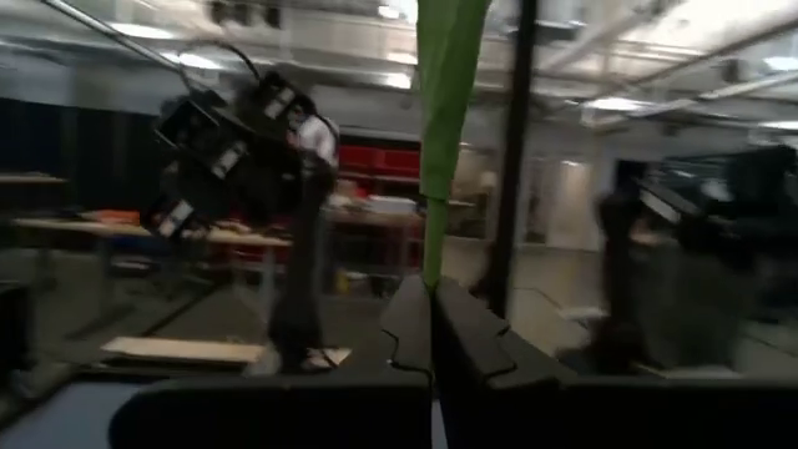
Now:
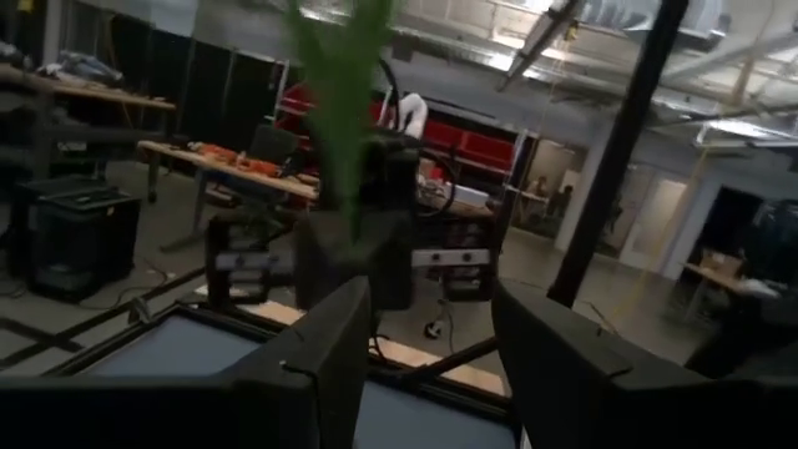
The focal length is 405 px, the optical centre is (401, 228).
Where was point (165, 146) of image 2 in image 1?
[51, 221]
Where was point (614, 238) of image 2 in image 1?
[538, 226]
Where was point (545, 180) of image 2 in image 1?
[467, 186]
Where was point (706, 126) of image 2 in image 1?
[587, 107]
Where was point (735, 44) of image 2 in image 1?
[593, 31]
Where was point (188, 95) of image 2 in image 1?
[78, 165]
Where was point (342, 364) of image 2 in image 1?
on the gripper
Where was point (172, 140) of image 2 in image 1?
[62, 214]
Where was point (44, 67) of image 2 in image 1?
out of view
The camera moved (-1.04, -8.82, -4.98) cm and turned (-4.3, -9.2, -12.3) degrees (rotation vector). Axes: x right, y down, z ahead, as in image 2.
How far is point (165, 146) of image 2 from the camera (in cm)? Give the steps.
Same point in image 1: (51, 221)
Lens distortion: small
Without the rotation = (51, 221) rotated by (4.3, 9.2, 12.3) degrees = (160, 133)
Disparity in y = 133 - 146 = -13 px
Pixels from centre = 133 - 228 = -95 px
Depth = (focal length * move down - pixels from centre * move ahead) / disparity = (405 * (-8.82) - (-95) * (-4.98)) / (-13) = (-3572.1 - 473.1) / (-13) = -4045.2 / (-13) = 311.2 cm
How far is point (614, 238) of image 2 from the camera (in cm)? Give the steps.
Same point in image 1: (538, 226)
Lens distortion: small
Without the rotation = (538, 226) rotated by (4.3, 9.2, 12.3) degrees = (615, 233)
Disparity in y = 233 - 238 = -5 px, too small to triangulate
Depth by eye ≈ 519.8 cm
